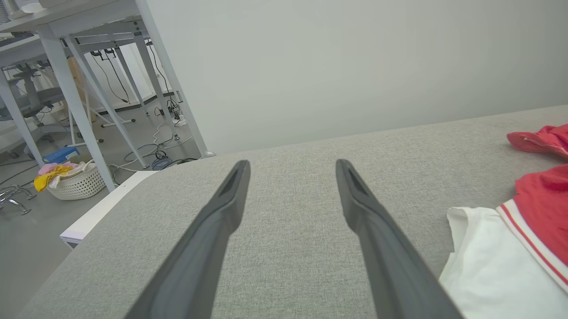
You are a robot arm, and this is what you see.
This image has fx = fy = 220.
[request] Which of the surface at (461, 87) or the surface at (84, 266) is the shorter distance from the camera?
A) the surface at (84, 266)
B) the surface at (461, 87)
[reply] A) the surface at (84, 266)
[request] What's the distance to the surface at (153, 188) from the camera position?
A) 0.202 metres
B) 0.393 metres
[reply] B) 0.393 metres
[request] Please report the distance between the lens and the surface at (464, 56).
A) 0.783 metres
B) 0.535 metres
[reply] B) 0.535 metres
[request] Estimate the camera's range to the surface at (379, 235).
A) 0.020 metres
B) 0.038 metres
C) 0.069 metres
[reply] C) 0.069 metres
[request] Can you tell how far the surface at (199, 221) is from the camera?
A) 0.129 metres
B) 0.039 metres
C) 0.022 metres
D) 0.071 metres
[reply] D) 0.071 metres
[request] Distance, the surface at (199, 221) to the surface at (153, 188)?
A) 0.211 metres
B) 0.386 metres
[reply] B) 0.386 metres
